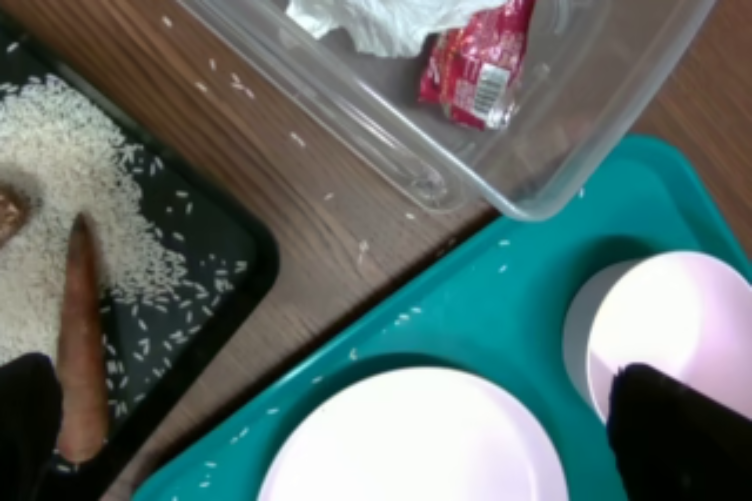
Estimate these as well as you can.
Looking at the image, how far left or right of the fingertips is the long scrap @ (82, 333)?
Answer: 0.130 metres to the left
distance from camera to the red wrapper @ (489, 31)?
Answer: Approx. 0.331 metres
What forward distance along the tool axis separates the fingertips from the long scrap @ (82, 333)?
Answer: Approx. 0.159 metres
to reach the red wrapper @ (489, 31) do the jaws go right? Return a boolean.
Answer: True
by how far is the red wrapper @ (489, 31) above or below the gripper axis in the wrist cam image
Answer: 0.005 metres up
